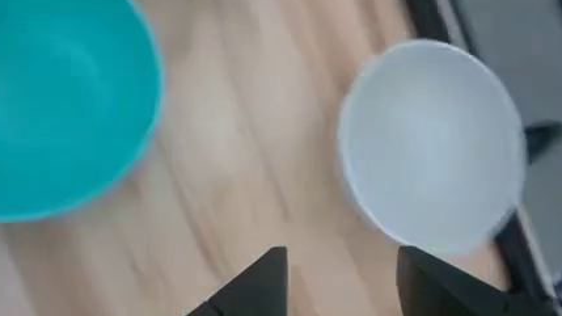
[request] What depth does the camera see the spot at pixel (8, 231) at? Reply in plain English.
[reply] In this image, the depth of the spot at pixel (8, 231) is roughly 27.9 cm.
[request] camera to the spot at pixel (473, 16) longer than camera to the spot at pixel (274, 41)?
[reply] Yes.
[request] From the viewpoint of this shot, is the spot at pixel (157, 146) under 70 cm away?
[reply] Yes.
[request] What is the direct line distance between the spot at pixel (168, 114) and the spot at pixel (46, 8)? Reply in plain English.
[reply] The spot at pixel (168, 114) and the spot at pixel (46, 8) sit about 9.7 cm from each other.
[request] In this image, which is closer: the spot at pixel (54, 202) or the spot at pixel (168, 114)? Reply in plain English.
[reply] Comparing the spot at pixel (54, 202) and the spot at pixel (168, 114), the smaller distance from the camera belongs to the spot at pixel (54, 202).
